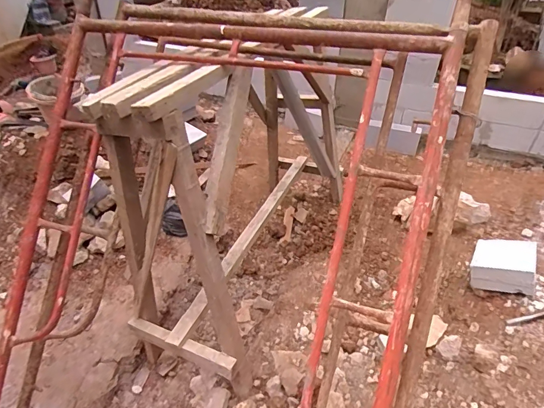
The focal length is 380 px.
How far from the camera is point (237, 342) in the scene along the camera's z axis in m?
1.368

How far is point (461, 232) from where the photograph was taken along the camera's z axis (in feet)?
6.101

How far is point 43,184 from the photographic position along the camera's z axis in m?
1.301

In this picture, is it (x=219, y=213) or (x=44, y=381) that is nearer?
(x=219, y=213)

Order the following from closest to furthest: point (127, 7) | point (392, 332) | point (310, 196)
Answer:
point (392, 332)
point (127, 7)
point (310, 196)

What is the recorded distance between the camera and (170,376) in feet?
5.464

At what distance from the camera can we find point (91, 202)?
2.025m

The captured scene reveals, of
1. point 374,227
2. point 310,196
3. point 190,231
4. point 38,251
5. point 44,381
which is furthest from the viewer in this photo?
point 310,196

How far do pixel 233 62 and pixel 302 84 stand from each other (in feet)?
2.962

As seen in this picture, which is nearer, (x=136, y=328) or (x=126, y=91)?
(x=126, y=91)

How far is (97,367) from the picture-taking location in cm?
155.9

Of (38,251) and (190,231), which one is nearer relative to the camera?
(190,231)

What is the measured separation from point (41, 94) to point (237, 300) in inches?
59.63

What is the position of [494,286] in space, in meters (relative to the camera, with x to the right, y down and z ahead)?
(0.838, 0.314, 1.467)

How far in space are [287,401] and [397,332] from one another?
2.315ft

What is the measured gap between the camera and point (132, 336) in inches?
63.45

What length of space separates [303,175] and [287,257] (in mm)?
806

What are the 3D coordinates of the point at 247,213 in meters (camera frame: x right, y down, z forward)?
(-0.162, 0.060, 2.469)

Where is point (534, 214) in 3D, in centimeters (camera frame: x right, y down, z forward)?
(136.2, 5.5, 202.9)

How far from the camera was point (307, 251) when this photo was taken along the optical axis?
2.133 m

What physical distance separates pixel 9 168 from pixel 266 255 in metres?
1.522

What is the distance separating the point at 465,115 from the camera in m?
1.007

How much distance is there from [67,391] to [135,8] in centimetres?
149.5
